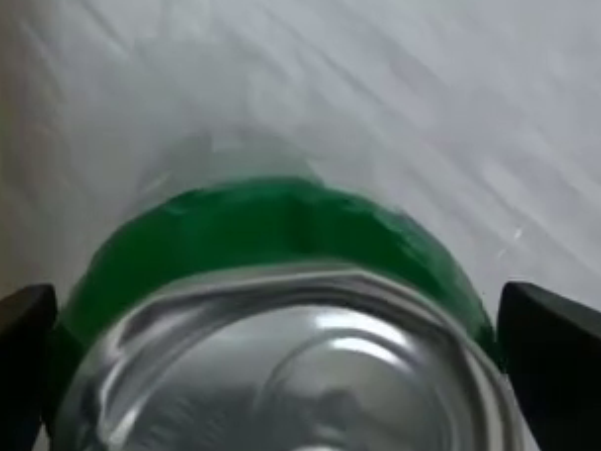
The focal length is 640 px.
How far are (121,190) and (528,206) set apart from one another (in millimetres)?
127

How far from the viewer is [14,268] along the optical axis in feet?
0.628

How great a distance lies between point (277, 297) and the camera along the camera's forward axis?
0.083 m

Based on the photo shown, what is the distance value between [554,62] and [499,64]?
0.68 inches

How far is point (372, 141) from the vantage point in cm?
20.0

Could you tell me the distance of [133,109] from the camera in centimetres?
18.7

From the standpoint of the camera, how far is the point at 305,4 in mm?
188

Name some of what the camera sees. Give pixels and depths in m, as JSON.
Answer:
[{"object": "green can", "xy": [277, 386], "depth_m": 0.085}]

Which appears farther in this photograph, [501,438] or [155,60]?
[155,60]

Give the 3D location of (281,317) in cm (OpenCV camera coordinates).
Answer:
(-0.3, 1.2, 8.3)

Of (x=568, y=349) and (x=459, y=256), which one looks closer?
(x=568, y=349)

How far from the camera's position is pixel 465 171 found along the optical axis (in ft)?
0.675

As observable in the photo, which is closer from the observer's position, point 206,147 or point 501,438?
point 501,438

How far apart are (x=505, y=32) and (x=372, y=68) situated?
41 millimetres

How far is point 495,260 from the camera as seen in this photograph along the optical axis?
213mm

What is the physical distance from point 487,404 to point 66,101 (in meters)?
0.146

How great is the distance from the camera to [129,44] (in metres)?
0.183

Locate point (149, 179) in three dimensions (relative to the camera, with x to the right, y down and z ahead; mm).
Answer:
(-46, -14, 192)
